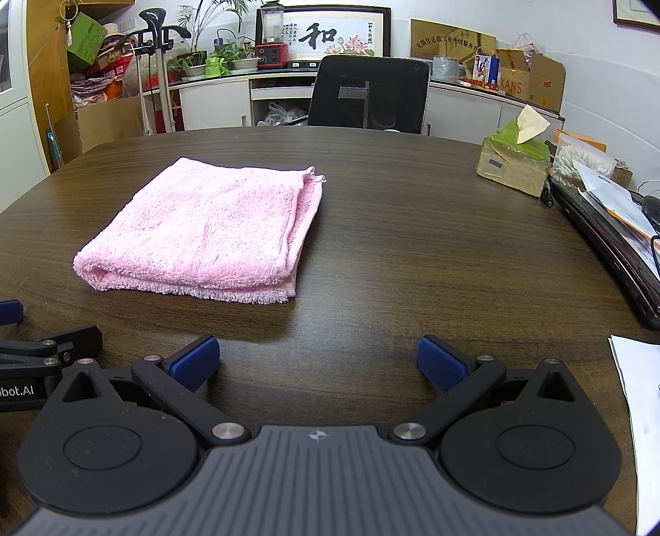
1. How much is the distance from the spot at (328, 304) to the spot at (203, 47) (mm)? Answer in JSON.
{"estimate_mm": 2134}
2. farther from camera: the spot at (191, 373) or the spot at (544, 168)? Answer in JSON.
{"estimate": "spot at (544, 168)"}
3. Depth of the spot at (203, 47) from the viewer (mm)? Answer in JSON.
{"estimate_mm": 1511}
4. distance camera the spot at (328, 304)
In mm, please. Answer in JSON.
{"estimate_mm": 184}
